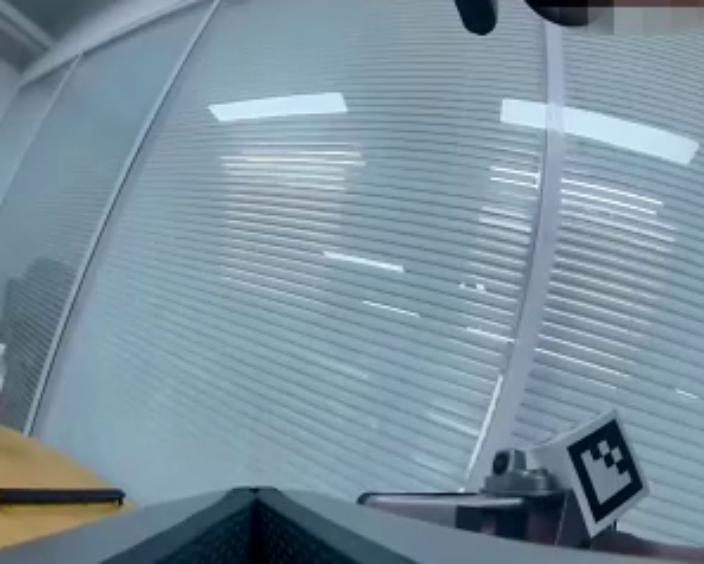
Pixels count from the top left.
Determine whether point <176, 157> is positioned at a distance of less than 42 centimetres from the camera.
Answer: No
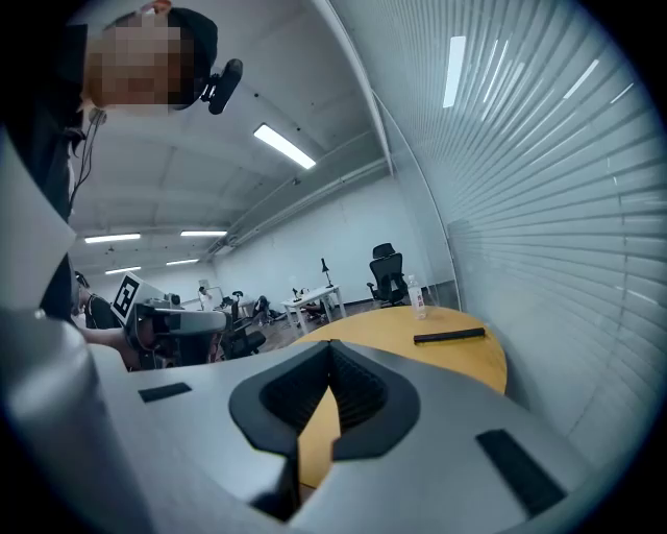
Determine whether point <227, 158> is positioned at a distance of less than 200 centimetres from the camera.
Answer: No
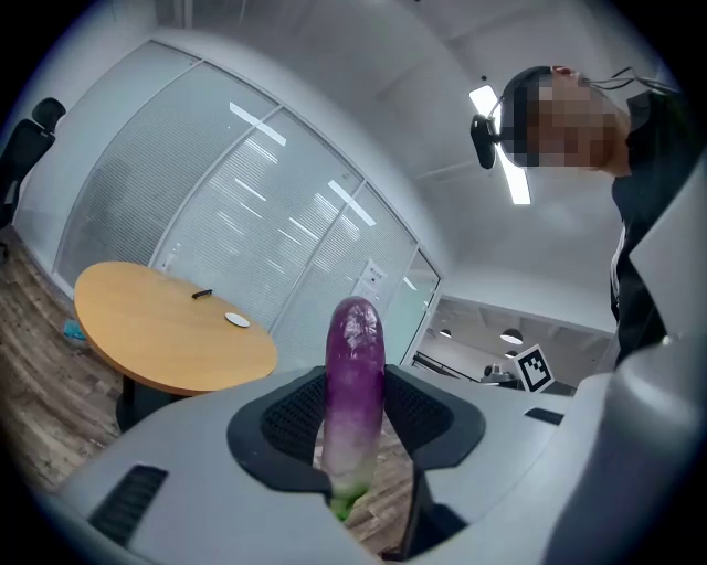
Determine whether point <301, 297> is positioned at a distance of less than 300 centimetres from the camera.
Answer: Yes
